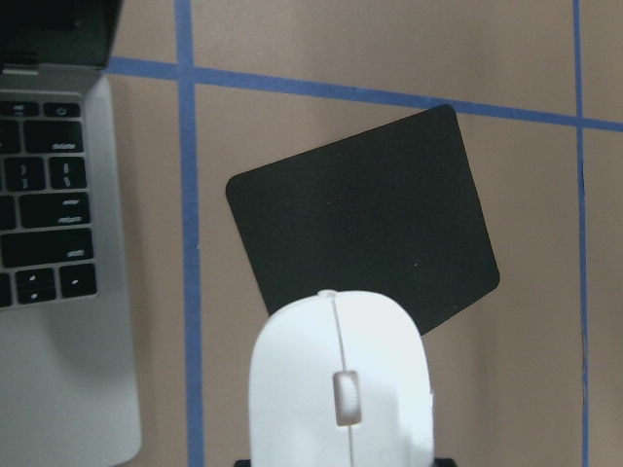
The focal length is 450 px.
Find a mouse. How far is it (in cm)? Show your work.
Location: (341, 393)
Endpoints: (249, 378), (429, 378)
Apparent span = 429 - 249 = 180 px
Real span: about 5.7 cm
Distance from the camera = focal length * real span / apparent span = 450 * 5.7 / 180 = 14.2 cm
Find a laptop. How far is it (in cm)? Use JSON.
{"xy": [68, 375], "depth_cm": 23.8}
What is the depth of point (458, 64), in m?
0.378
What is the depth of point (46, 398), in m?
0.233
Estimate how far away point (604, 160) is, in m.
0.478
